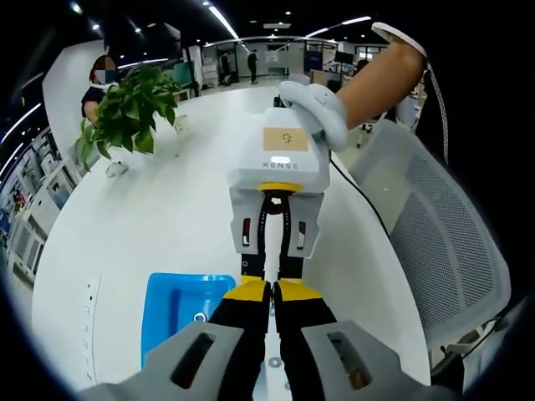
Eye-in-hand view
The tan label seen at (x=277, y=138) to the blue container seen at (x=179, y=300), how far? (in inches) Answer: Roughly 9.9 inches in a straight line.
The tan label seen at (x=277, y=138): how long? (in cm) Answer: It comes to about 2.5 centimeters.
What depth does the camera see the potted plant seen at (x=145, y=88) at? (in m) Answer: 0.336 meters or so.
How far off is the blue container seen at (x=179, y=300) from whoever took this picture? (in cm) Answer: Maybe 20.3 centimeters.
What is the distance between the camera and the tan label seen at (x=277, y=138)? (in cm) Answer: Approximately 9.6 centimeters.
